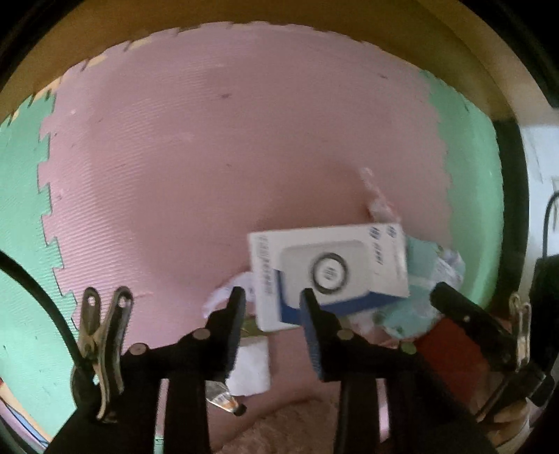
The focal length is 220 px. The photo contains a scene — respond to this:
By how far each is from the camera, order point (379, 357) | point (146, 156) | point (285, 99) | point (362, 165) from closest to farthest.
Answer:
point (379, 357) → point (146, 156) → point (285, 99) → point (362, 165)

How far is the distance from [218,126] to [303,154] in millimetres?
80

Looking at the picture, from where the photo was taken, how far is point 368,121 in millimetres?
199

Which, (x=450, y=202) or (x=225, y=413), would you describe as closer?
(x=225, y=413)

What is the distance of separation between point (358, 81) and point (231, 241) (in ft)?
0.768

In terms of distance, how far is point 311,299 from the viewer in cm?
10.3

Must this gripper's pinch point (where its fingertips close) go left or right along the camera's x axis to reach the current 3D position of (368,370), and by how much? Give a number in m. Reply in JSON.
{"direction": "right", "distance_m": 0.035}

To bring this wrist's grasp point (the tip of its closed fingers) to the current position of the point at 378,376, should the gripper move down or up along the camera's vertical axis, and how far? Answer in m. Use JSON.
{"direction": "down", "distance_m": 0.017}

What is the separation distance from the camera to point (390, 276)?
0.170 metres

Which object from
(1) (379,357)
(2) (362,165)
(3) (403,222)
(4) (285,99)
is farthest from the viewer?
(3) (403,222)

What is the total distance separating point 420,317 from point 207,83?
0.354 metres

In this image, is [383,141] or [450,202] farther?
[450,202]

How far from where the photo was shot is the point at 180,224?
16.8 cm

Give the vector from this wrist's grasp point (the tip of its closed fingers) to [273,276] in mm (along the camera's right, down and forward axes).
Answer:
(3, -8, 23)

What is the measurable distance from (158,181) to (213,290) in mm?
106

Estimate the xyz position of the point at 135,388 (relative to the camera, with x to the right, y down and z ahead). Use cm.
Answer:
(-4.8, 5.3, 5.0)

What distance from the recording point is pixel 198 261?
177 mm

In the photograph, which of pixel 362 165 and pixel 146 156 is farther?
pixel 362 165

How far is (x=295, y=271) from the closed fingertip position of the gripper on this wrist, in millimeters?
33

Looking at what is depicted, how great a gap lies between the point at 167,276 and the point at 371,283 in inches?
6.98

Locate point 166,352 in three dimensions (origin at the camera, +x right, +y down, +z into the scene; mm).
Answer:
(-41, 45, 69)

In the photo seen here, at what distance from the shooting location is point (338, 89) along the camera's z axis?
7.23 inches

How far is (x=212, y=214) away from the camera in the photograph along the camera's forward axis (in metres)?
0.174

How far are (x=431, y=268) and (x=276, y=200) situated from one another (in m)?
0.189

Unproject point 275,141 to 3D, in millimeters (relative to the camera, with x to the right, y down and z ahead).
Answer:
(5, -86, 178)

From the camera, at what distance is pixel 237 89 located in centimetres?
15.9

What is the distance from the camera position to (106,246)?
0.151 meters
